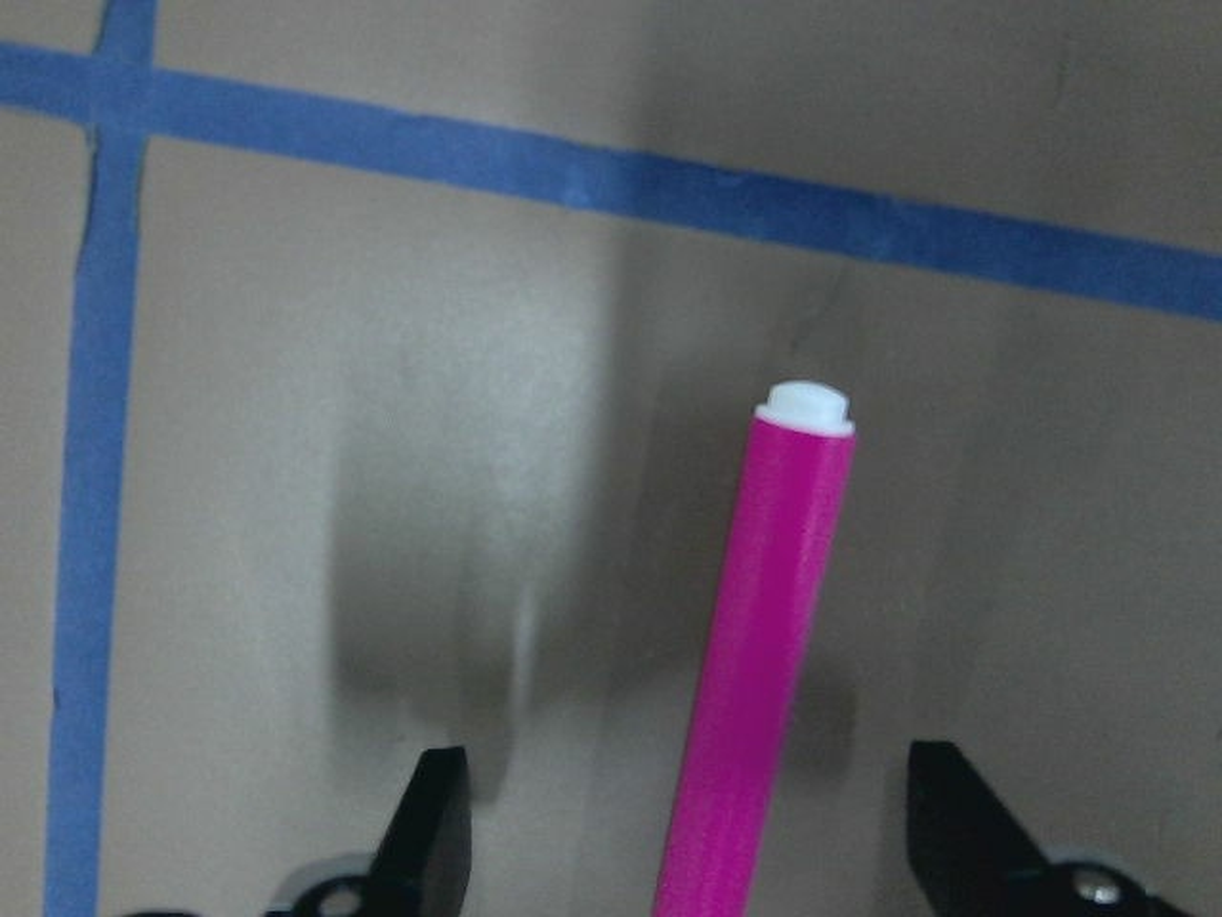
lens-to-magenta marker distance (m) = 0.14
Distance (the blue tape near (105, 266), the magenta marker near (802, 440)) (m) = 0.12
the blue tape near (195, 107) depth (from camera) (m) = 0.14
